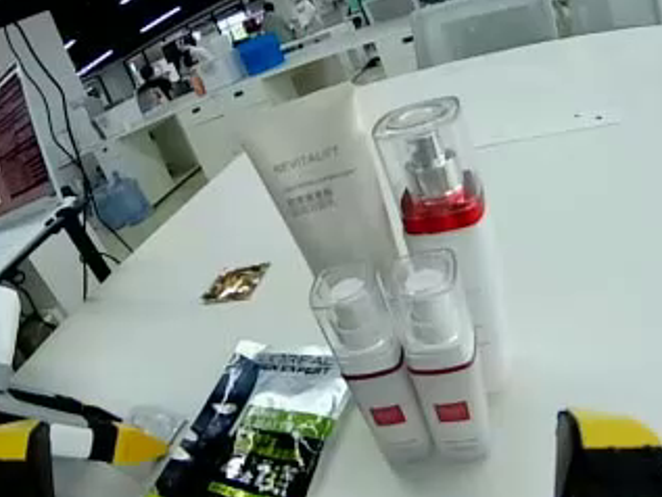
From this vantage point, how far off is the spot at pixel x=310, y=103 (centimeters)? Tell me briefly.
From the lens, the spot at pixel x=310, y=103 is about 18.4 centimeters away.

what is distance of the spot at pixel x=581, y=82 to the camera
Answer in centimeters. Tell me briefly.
The depth of the spot at pixel x=581, y=82 is 58.9 centimeters.

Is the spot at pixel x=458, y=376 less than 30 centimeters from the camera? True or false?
True

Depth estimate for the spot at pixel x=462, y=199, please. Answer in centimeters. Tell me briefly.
The estimated depth of the spot at pixel x=462, y=199 from the camera is 17.8 centimeters.

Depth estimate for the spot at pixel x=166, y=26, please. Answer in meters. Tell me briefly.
The spot at pixel x=166, y=26 appears at a camera distance of 4.846 meters.

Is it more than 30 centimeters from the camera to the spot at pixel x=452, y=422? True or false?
False

